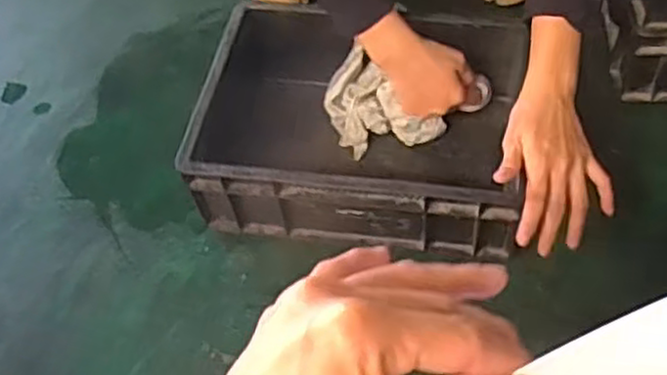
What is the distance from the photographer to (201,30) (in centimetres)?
103.9

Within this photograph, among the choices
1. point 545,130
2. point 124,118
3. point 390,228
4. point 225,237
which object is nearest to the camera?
point 545,130

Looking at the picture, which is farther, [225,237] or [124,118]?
[124,118]

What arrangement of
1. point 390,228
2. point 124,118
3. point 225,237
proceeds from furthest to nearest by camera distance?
point 124,118
point 225,237
point 390,228

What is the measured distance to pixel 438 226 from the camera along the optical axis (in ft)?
2.430

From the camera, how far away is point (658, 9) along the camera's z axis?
791 mm

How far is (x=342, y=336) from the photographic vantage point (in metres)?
0.211

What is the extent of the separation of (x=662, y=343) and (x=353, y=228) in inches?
21.83

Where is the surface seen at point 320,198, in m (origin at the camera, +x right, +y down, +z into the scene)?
(-0.012, 0.011, 0.719)

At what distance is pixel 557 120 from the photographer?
0.657 meters

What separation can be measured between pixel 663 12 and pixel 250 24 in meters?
0.472

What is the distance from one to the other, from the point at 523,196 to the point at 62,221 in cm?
50.4

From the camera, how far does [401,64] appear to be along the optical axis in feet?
2.529

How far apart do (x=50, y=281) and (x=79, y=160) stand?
0.188 metres

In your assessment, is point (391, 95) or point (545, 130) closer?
point (545, 130)

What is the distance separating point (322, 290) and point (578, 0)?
22.77 inches

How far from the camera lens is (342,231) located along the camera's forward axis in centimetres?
75.9

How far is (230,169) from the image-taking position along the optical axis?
70.9cm

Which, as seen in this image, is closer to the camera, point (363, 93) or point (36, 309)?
point (36, 309)

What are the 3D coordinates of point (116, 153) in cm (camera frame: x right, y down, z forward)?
(-26.4, -4.2, 91.6)

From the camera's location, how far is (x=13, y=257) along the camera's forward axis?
78.9 cm

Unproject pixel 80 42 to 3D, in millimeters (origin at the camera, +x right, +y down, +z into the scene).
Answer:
(-352, -203, 1051)

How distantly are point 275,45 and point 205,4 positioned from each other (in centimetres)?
25.4
